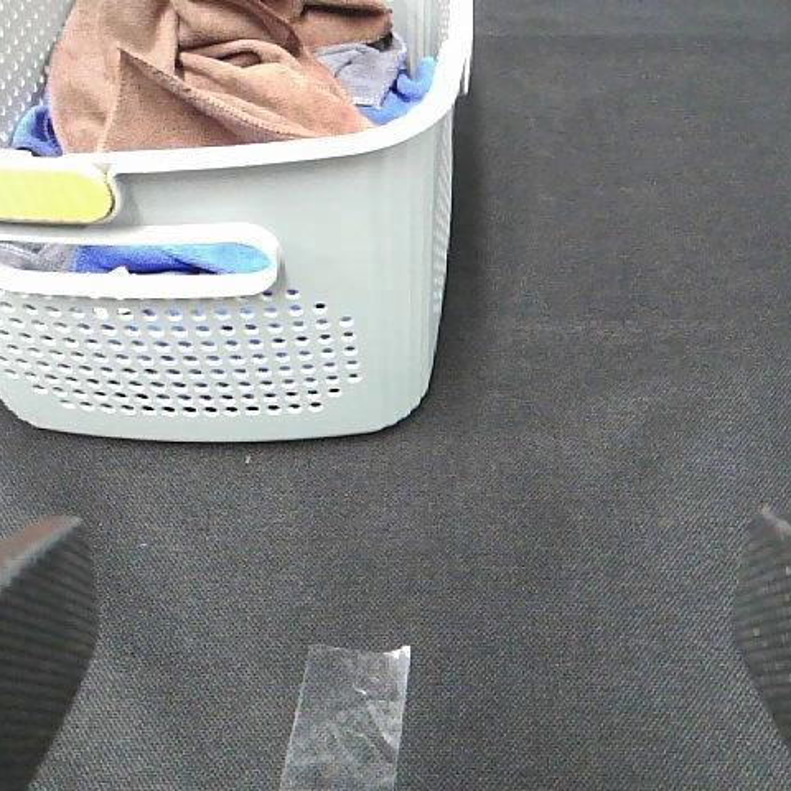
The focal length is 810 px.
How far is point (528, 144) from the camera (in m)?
0.584
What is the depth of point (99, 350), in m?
0.356
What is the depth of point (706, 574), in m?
0.372
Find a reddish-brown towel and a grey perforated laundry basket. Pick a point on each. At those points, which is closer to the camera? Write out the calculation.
Reddish-brown towel: pixel (208, 74), depth ≈ 48.2 cm
Grey perforated laundry basket: pixel (224, 346), depth ≈ 35.2 cm
Compare the depths: 35.2 < 48.2
Closer: grey perforated laundry basket
